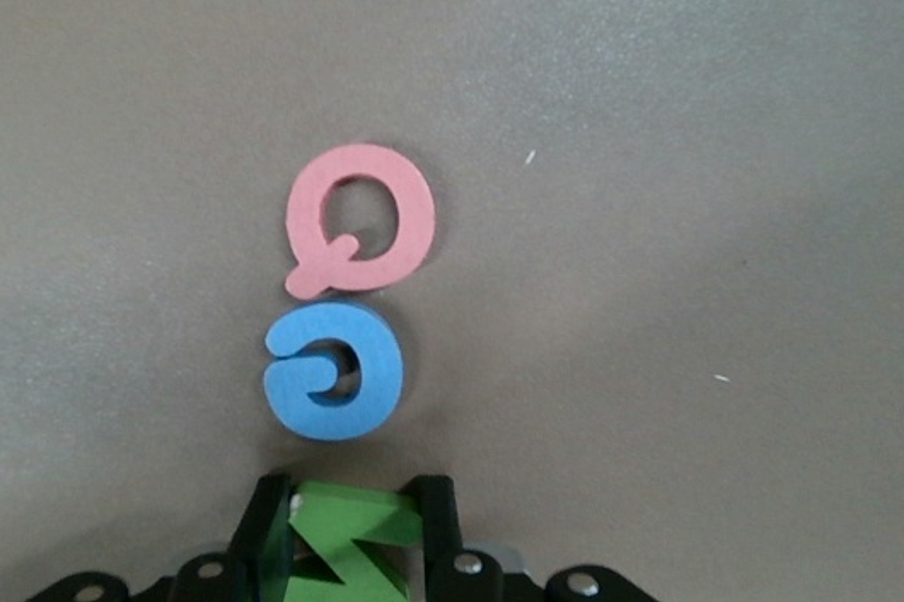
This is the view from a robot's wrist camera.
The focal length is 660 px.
* **required jaw opening for the blue C-shaped letter located at column 301, row 374:** 3.0 centimetres
* **straight-line distance the blue C-shaped letter located at column 301, row 374 to the pink letter located at column 328, row 266:** 2.4 centimetres
* **the pink letter located at column 328, row 266 est. width:** 3.2 centimetres
